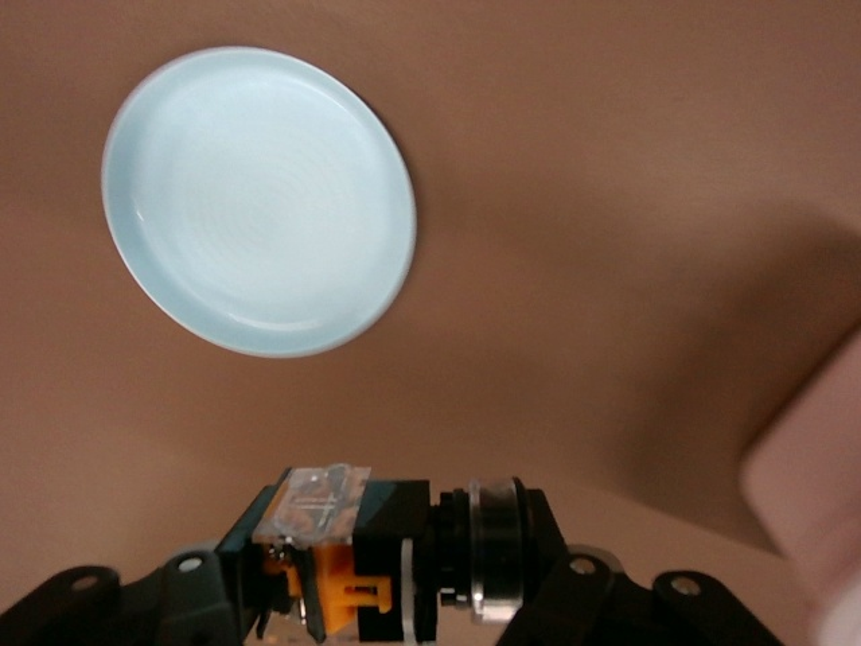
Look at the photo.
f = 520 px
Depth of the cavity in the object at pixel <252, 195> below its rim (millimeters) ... 17
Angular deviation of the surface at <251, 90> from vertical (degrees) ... 78
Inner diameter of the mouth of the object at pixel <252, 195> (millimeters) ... 178
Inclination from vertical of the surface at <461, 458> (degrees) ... 90
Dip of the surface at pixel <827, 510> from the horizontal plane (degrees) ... 80
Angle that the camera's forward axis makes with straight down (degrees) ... 24
